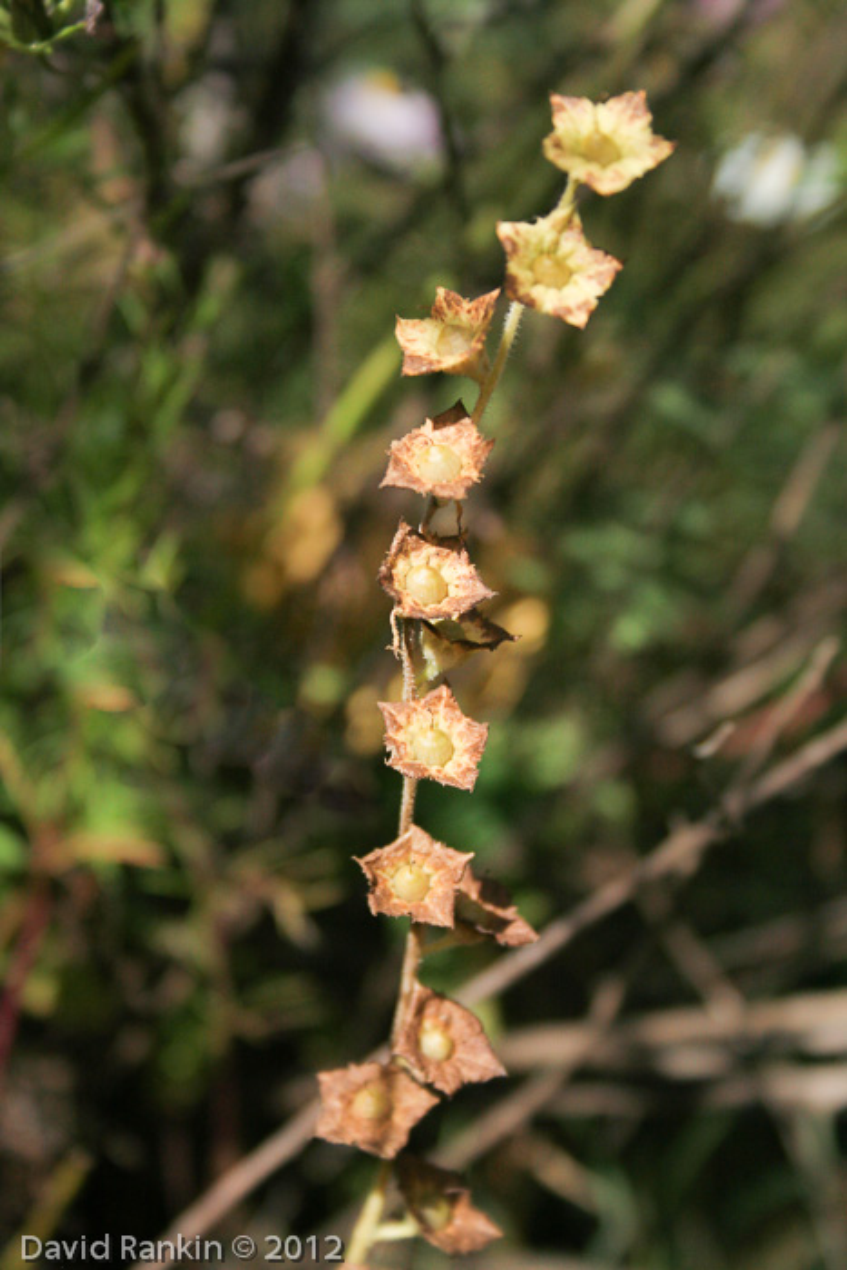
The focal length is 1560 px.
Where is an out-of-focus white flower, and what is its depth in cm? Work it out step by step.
Location: (383, 120)
Edges: (327, 93), (443, 149)
Size in pixels = √((443 - 327)² + (149 - 93)²) = 129 px
Physical size ≈ 2.0 cm
Distance = focal length · physical size / size in pixels = 1560 · 2.0 / 129 = 24.2 cm
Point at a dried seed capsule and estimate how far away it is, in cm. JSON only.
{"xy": [604, 140], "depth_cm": 9.3}
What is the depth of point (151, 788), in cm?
16.9
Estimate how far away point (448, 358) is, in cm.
9.2
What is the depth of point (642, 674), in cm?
22.3
